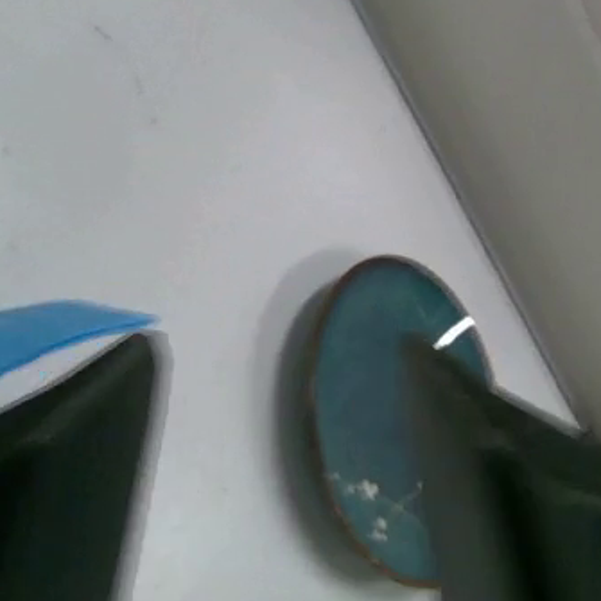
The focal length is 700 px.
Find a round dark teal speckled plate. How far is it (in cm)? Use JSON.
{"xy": [388, 300], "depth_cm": 47.8}
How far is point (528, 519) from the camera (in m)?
0.064
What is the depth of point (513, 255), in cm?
71.9
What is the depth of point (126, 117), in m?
0.368
